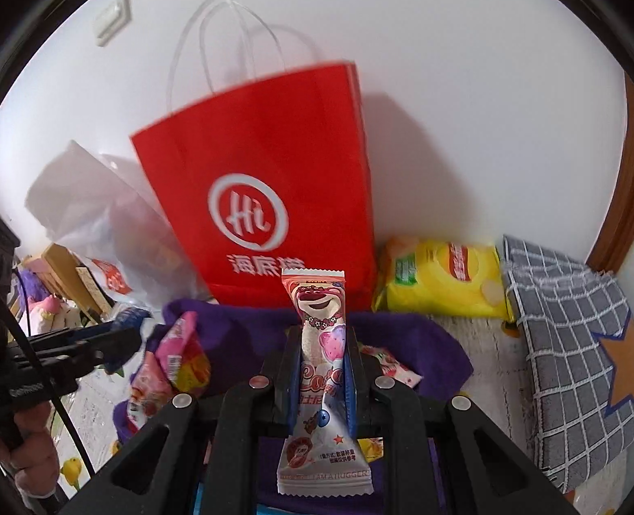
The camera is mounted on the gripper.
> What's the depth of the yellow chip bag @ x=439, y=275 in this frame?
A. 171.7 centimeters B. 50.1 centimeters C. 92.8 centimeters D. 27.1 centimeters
D.
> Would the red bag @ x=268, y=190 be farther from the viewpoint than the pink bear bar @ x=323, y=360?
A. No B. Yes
B.
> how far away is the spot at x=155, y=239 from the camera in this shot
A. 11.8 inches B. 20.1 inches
A.
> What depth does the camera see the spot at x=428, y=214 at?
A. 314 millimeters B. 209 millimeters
A.
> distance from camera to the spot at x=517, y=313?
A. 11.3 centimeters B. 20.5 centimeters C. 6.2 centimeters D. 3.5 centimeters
B.
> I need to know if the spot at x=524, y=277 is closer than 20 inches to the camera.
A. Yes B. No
A.
